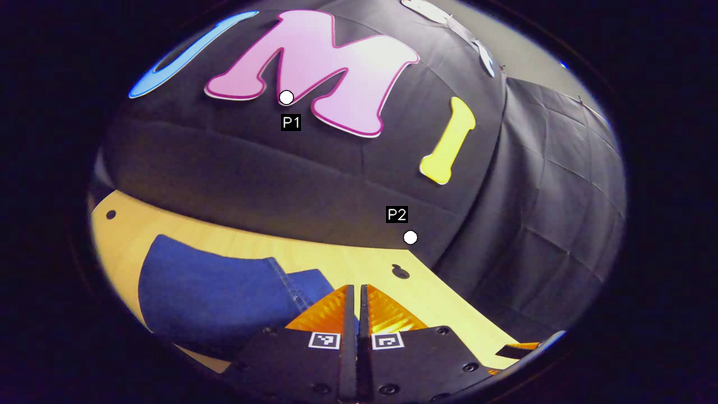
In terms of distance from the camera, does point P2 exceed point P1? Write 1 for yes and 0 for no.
1
